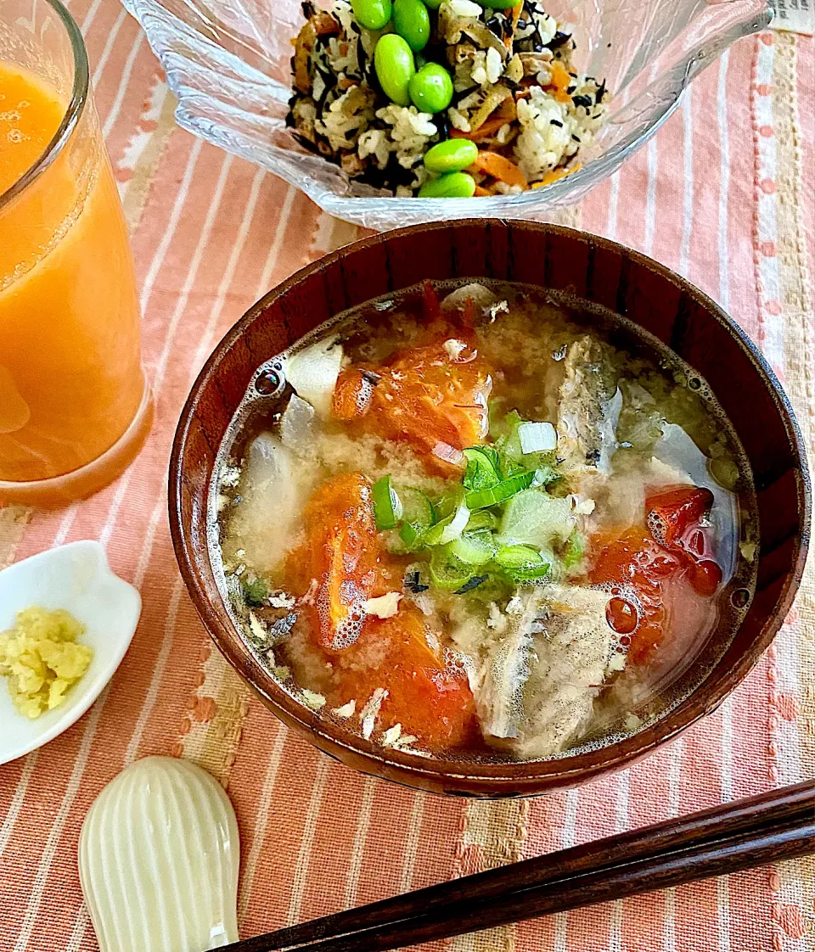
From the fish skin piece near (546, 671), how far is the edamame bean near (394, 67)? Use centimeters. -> 14.3
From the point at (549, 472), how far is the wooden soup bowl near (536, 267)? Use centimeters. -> 4.0
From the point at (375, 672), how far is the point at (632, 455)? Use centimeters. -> 6.7
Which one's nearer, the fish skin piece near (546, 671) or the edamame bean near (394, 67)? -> fish skin piece
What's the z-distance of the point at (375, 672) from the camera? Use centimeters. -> 25.5
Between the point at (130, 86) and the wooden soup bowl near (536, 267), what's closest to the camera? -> wooden soup bowl near (536, 267)
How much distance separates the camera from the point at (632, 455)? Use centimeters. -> 27.8
